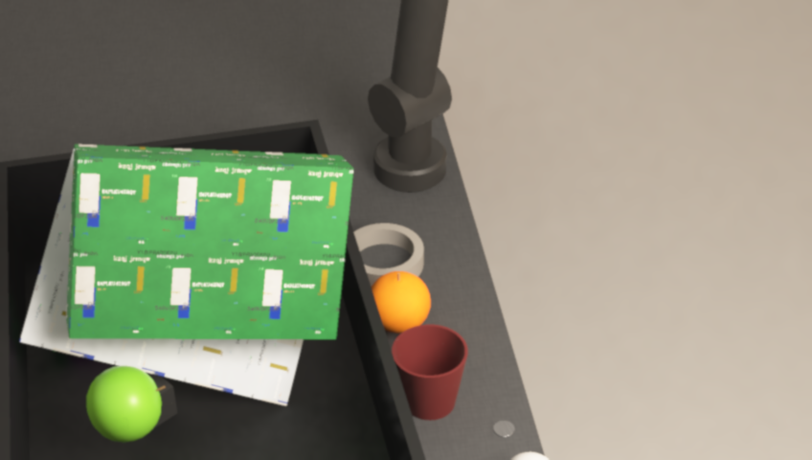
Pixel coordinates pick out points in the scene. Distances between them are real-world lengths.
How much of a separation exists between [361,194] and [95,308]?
51.9 centimetres

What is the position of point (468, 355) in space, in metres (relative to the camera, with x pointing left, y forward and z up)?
(-0.073, 1.603, -0.145)

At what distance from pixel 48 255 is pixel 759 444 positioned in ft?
4.683

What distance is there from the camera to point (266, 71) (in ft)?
6.797

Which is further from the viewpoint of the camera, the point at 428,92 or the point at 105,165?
the point at 428,92

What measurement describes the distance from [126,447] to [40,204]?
1.284 feet

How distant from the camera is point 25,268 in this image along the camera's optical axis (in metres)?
1.720

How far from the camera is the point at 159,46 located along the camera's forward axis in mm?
2128

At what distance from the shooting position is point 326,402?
1.543 m

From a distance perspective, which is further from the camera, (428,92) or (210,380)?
(428,92)

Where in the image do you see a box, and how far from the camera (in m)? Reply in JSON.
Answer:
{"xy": [206, 243], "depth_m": 1.419}

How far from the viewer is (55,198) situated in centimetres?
173.3

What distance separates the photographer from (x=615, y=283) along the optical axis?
9.010ft

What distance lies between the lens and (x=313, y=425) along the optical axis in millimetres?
1516

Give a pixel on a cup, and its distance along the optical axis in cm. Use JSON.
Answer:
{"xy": [430, 359], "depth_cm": 154.8}

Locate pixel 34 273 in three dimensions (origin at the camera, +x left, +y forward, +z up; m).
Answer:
(0.459, 1.713, -0.054)

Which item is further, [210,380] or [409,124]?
[409,124]

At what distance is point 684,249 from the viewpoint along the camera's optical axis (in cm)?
282.5

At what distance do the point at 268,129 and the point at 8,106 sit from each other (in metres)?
0.479
